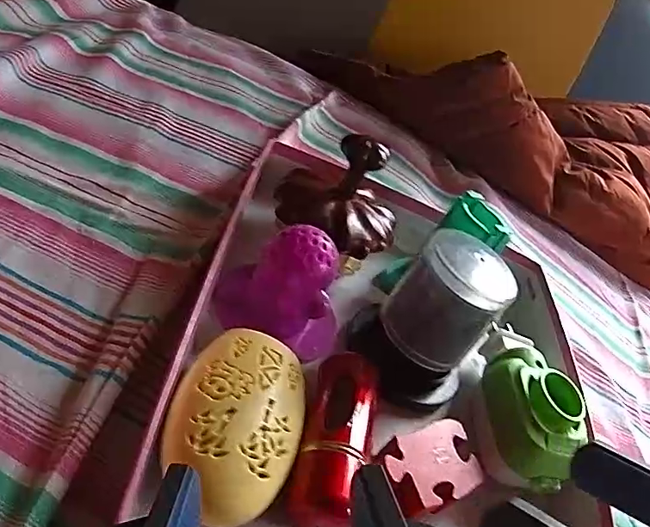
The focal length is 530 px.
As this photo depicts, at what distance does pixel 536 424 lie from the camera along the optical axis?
0.20 meters

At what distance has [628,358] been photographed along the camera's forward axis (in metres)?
0.38

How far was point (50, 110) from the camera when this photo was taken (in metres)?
0.29

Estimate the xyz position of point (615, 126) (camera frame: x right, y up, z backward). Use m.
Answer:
(0.416, 0.207, -0.661)

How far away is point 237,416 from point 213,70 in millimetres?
340

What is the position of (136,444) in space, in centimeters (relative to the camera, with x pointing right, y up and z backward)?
(-6.1, -5.8, -15.6)

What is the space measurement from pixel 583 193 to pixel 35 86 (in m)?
0.47

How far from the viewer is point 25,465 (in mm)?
138

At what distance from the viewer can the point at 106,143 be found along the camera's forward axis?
0.28 m

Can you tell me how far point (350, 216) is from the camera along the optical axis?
0.818 ft

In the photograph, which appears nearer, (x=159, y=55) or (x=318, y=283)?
(x=318, y=283)

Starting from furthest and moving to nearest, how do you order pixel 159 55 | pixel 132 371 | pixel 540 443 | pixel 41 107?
pixel 159 55 → pixel 41 107 → pixel 540 443 → pixel 132 371

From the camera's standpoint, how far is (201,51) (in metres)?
0.44

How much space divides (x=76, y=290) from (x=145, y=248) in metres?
0.04

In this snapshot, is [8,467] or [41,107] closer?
[8,467]

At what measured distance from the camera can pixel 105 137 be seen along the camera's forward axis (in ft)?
0.95

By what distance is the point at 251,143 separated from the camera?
13.45 inches

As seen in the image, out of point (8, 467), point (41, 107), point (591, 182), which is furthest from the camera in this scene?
point (591, 182)

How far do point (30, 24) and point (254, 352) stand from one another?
38.5cm

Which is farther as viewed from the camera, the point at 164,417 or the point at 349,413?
the point at 349,413

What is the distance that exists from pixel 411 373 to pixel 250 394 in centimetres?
8.2

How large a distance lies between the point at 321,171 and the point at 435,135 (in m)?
0.21

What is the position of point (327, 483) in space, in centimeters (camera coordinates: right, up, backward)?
(0.2, -6.7, -15.3)
